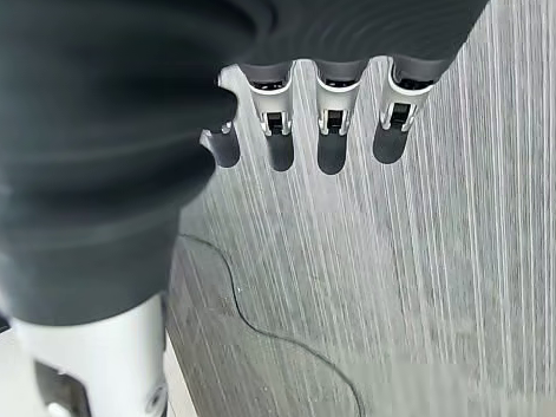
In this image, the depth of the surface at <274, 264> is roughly 1050 millimeters.
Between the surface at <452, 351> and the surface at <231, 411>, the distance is 1195 millimeters.
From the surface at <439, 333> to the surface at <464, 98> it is 504 millimeters.
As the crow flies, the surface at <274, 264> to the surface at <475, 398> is 578 millimeters.
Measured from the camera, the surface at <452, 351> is 798 millimeters away.
